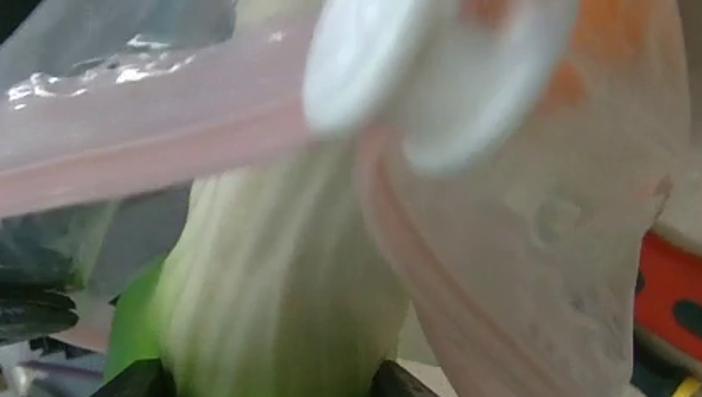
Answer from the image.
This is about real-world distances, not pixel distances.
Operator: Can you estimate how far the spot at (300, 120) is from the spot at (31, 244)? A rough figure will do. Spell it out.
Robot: Six centimetres.
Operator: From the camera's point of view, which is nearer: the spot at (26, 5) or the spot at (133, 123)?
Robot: The spot at (133, 123).
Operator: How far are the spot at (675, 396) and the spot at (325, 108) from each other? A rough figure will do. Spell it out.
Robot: Twenty-five centimetres.
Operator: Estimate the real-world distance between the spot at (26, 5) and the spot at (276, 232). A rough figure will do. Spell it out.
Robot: Twenty-two centimetres.
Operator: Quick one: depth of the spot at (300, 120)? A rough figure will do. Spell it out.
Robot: Ten centimetres.
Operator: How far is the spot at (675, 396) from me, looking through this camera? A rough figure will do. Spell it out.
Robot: Twenty-nine centimetres.
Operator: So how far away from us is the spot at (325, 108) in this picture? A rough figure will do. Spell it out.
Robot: Ten centimetres.
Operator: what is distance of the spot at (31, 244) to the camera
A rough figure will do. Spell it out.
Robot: Twelve centimetres.
